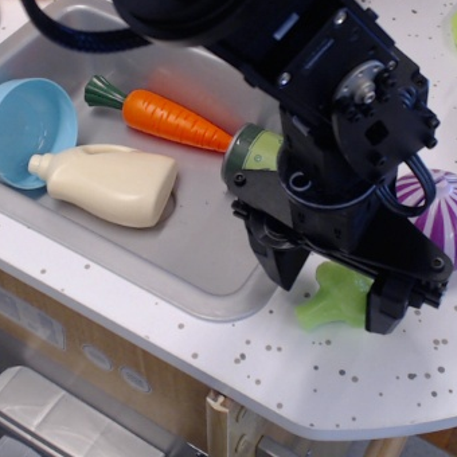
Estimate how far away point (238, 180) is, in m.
0.36
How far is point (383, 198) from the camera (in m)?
0.34
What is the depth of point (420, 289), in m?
0.34
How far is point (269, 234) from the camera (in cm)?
36.1
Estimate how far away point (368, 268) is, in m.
0.35
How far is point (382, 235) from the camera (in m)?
0.33
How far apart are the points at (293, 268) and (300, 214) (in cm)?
7.9
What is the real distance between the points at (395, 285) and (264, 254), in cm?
6.4
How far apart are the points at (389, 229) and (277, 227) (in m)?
0.05
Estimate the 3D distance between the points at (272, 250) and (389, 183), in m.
0.06
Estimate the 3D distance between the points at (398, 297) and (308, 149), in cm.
9.0
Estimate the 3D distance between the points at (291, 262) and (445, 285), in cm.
8.1
